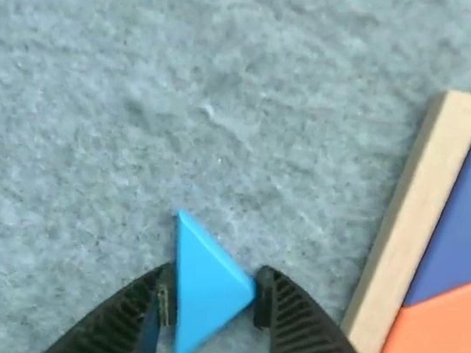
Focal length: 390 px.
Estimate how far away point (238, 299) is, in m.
0.111
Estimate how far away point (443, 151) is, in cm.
10.2
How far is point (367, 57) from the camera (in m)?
0.110
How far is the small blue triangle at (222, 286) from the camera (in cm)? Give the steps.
Real size ≈ 2.3 cm
Opposite edges: (175, 286), (254, 287)
Size in the image = √((254 - 175)² + (287 - 286)²) = 79 px
Depth = focal length · real size / size in the image = 390 · 2.3 / 79 = 11.4 cm
